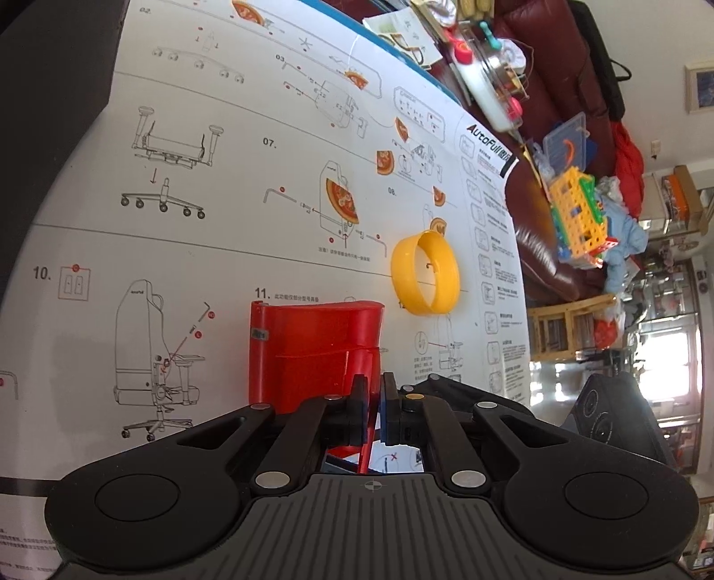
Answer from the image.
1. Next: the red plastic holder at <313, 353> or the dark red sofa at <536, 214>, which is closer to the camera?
Pretty sure it's the red plastic holder.
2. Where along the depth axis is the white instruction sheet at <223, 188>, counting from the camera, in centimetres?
18.4 cm.
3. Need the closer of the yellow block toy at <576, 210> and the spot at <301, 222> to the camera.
the spot at <301, 222>
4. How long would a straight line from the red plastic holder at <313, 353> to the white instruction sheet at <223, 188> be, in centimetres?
About 11.9 cm.
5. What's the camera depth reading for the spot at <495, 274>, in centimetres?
Its depth is about 46.4 cm.
